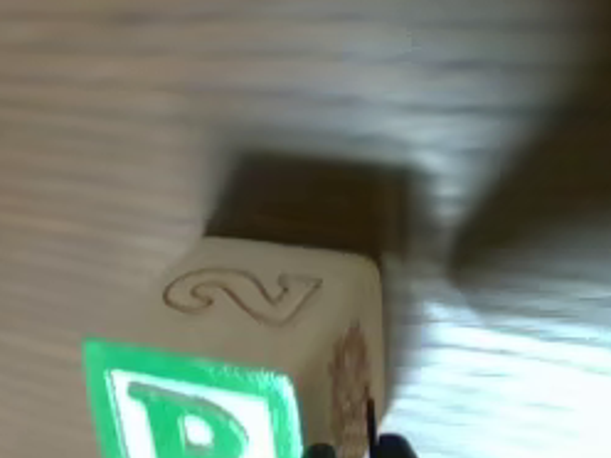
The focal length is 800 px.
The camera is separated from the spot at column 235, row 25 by 108 mm.
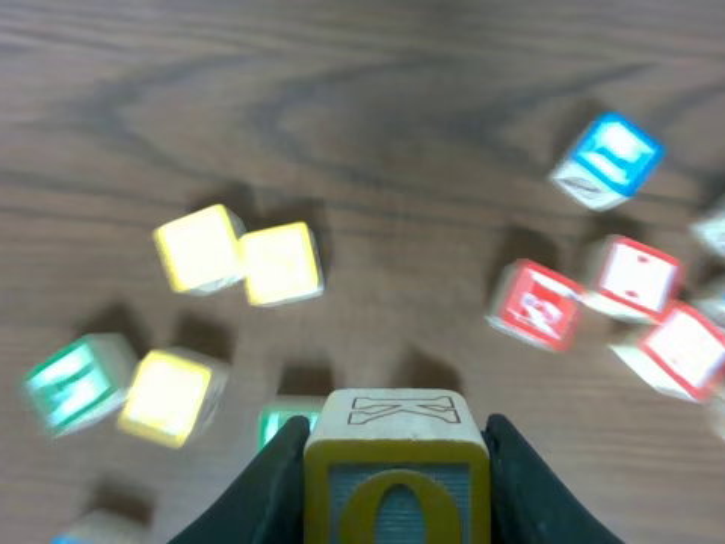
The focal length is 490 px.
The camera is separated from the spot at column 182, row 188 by 252 mm.
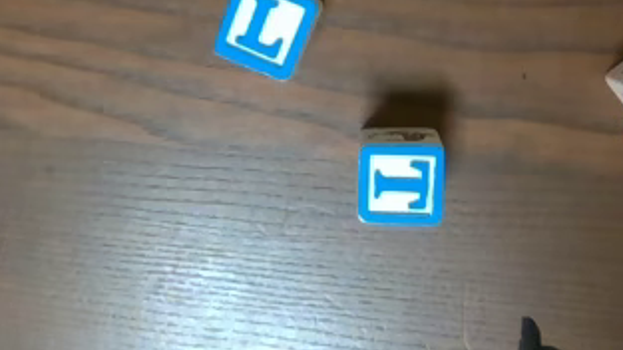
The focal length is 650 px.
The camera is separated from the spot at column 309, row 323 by 295 mm.
